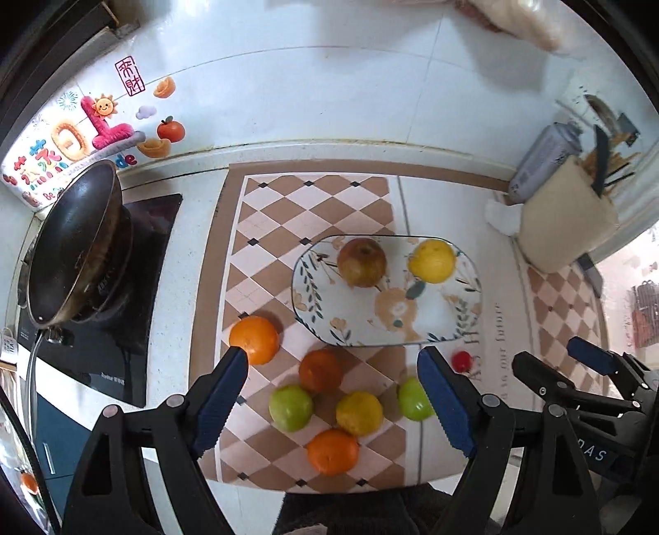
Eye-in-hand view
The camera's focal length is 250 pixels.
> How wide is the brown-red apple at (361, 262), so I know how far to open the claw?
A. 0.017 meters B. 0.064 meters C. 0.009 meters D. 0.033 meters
B
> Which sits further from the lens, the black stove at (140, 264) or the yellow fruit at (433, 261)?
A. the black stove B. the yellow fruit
A
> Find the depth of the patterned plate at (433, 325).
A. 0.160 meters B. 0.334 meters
B
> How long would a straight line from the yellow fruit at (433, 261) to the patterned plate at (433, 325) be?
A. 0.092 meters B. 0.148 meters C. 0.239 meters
A
